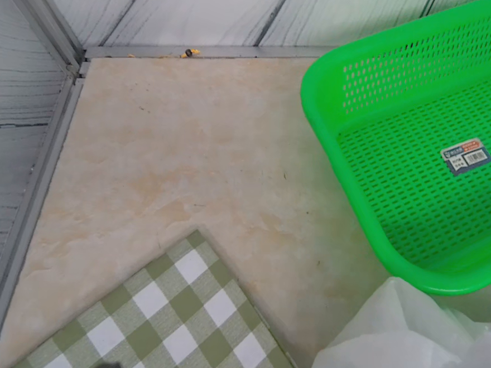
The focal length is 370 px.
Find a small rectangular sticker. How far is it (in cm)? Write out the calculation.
Position in the image: (466, 155)
Edge pixels: (446, 163), (485, 148)
Apparent size = √((485 − 446)² + (163 − 148)²) = 42 px
Actual size ≈ 5.2 cm
Distance from the camera = focal length × actual size ÷ apparent size = 370 × 5.2 ÷ 42 = 45.8 cm
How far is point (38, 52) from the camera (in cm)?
50.4
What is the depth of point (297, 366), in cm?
34.8
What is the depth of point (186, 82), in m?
0.508
